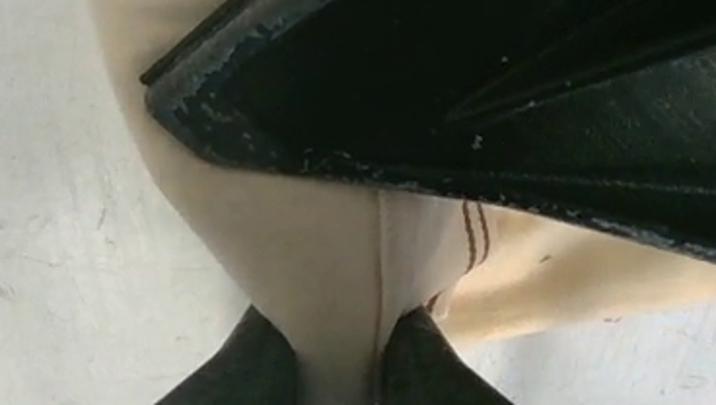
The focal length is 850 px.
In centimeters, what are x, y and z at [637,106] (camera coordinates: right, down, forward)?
(2.6, -0.9, 8.0)

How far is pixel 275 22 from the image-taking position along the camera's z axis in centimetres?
8.6

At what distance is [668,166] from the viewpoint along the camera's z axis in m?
0.09

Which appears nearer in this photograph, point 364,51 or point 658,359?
point 364,51

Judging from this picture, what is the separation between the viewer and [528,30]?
78 mm

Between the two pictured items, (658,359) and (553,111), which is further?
(658,359)

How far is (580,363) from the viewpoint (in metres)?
0.18

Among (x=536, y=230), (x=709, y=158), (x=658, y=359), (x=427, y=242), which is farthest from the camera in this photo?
(x=658, y=359)

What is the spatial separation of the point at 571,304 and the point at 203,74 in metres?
0.10

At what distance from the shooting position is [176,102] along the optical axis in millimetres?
96

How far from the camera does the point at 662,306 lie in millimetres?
169

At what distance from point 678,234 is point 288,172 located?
1.72 inches

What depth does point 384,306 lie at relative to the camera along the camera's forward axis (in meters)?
0.12

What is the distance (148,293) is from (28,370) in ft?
0.10

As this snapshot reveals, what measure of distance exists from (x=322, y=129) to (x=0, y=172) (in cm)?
6.8

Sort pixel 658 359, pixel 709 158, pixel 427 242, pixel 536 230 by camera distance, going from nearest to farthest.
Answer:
pixel 709 158 → pixel 427 242 → pixel 536 230 → pixel 658 359

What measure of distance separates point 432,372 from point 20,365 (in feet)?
0.32

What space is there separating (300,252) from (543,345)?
0.09 meters

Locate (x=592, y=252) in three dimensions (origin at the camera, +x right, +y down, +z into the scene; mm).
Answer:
(44, 9, 157)

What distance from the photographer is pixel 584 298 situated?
0.16m

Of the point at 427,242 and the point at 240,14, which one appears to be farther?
the point at 427,242

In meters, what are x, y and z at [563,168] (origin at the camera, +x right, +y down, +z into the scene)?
(0.021, -0.004, 0.088)

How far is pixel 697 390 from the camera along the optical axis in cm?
19.3
